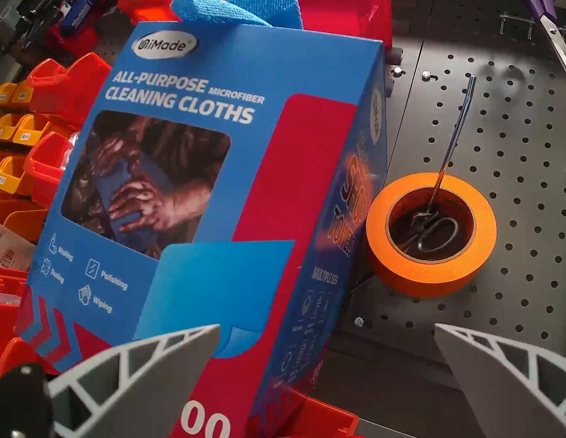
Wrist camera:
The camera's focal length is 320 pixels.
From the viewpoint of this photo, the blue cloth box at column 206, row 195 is 16.7cm away.
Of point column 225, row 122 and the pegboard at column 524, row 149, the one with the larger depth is the pegboard at column 524, row 149.
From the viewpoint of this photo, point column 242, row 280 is 15.0cm away.
